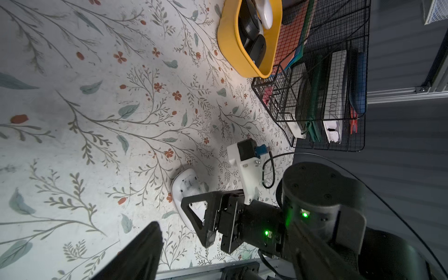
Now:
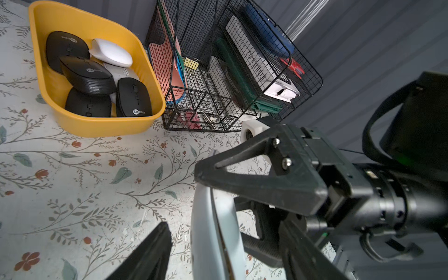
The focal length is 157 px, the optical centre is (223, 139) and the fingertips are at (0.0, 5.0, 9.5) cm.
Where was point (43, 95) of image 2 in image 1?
[234, 7]
